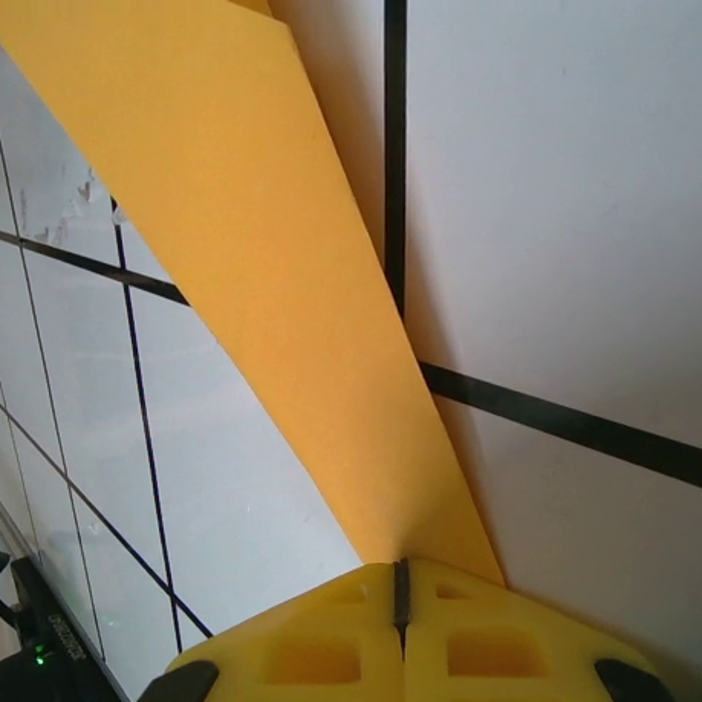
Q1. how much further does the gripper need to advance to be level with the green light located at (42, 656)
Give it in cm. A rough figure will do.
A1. 15 centimeters

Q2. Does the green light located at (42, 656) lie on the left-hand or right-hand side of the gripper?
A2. left

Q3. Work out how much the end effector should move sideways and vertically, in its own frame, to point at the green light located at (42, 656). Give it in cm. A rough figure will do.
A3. left 19 centimeters, then down 20 centimeters

